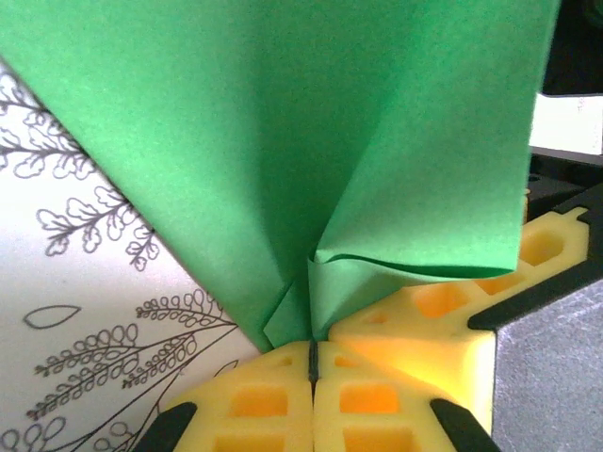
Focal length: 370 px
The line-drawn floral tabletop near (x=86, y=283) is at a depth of 5.9 cm.
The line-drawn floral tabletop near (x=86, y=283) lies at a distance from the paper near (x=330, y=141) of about 5.3 cm.
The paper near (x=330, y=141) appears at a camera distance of 7.8 cm.
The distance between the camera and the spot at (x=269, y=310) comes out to 8.4 cm.
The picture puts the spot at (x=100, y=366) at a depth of 6.2 cm.
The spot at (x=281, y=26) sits 6.7 cm from the camera.
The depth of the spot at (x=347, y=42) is 7.0 cm.
